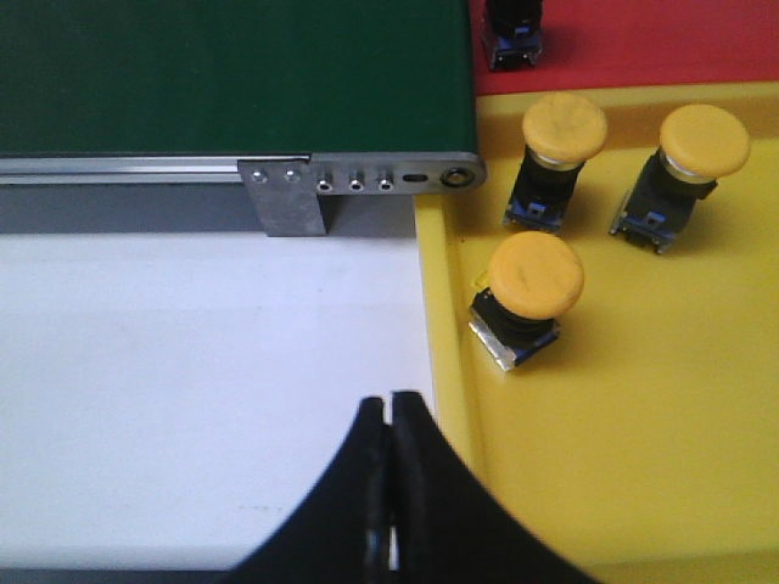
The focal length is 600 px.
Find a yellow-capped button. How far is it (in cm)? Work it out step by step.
Location: (537, 274)
Edge pixels: (488, 275), (583, 275)
Size in the image = 583 - 488 = 95 px
Actual size: about 3.7 cm
Depth = focal length * actual size / size in the image = 600 * 3.7 / 95 = 23.4 cm
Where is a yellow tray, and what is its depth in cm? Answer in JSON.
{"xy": [628, 443], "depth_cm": 28.1}
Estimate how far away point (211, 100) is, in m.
0.287
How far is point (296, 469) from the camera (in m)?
0.282
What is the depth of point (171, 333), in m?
0.313
